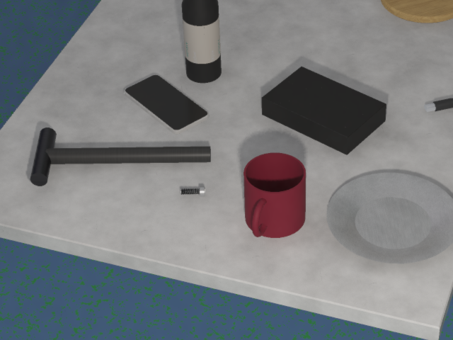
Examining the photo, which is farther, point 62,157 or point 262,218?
point 62,157

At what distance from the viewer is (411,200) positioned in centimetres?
183.8

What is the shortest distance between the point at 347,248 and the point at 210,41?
0.470m

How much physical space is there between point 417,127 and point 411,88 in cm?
10.3

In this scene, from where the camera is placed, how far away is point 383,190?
185.1cm

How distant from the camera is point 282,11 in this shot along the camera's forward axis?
223.7cm

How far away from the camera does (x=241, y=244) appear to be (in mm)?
1787

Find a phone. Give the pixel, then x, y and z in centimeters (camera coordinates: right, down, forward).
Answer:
[166,104], at (-9.8, -10.7, 202.8)

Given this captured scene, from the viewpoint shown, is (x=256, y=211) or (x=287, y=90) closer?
(x=256, y=211)

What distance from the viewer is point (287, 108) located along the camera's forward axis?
77.30 inches

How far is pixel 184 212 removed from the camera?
1.843m

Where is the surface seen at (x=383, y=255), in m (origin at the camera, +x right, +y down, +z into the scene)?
(0.220, 0.120, 1.743)

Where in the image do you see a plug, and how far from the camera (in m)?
[439,105], 1.995 m

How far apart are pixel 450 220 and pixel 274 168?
265 millimetres

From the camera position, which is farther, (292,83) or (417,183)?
(292,83)

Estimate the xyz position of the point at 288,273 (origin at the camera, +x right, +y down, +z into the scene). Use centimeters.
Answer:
(8.7, 14.4, 174.0)

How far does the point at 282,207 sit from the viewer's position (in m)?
1.756

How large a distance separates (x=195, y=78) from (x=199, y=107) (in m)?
0.080

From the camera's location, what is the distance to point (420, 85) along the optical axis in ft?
6.751
